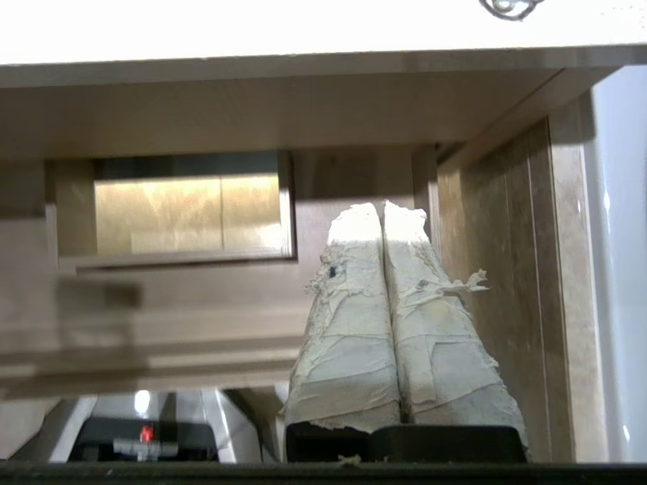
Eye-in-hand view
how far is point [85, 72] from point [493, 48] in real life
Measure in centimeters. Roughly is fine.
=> 30 cm
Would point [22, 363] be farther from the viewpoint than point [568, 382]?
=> yes
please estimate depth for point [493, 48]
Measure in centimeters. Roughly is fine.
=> 31 cm
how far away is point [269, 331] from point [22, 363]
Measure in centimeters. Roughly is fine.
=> 45 cm
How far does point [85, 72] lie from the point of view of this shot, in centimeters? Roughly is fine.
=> 32 cm
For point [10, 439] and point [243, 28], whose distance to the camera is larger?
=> point [10, 439]
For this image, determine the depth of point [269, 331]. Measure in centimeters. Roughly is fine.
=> 84 cm
